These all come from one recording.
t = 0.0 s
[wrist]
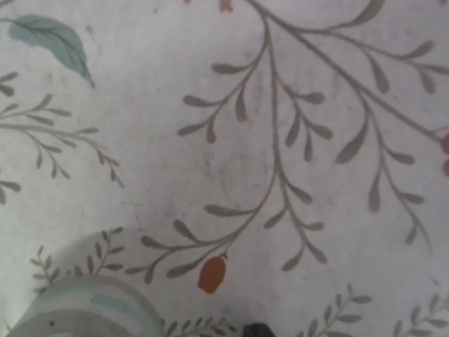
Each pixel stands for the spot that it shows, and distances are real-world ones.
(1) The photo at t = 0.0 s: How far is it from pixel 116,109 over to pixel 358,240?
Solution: 7.9 cm
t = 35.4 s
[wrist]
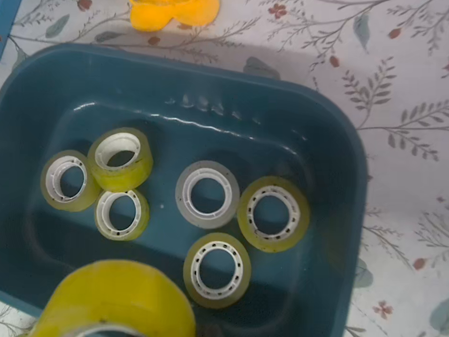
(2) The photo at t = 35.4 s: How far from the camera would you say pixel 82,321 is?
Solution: 7.7 cm
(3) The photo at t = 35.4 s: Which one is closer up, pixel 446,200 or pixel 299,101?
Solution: pixel 299,101
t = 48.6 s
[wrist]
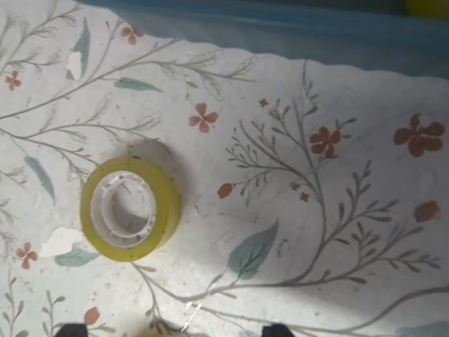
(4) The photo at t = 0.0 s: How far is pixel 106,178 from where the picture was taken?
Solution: 9.0 cm
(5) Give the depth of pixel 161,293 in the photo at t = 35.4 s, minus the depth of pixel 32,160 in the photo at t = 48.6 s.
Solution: -9.7 cm
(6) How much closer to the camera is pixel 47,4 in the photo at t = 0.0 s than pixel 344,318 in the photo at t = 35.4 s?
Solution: 9.3 cm
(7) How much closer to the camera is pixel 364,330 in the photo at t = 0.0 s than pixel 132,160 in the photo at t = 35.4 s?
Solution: 12.5 cm
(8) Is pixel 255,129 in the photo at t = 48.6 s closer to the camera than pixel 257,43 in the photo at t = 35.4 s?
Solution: yes
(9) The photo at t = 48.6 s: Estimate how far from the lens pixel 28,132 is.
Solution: 18.5 cm
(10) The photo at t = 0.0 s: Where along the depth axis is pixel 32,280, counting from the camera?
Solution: 9.1 cm
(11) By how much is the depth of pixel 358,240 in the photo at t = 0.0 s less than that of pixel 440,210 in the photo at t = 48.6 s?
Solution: 4.7 cm
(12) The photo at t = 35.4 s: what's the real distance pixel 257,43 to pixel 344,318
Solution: 20.5 cm
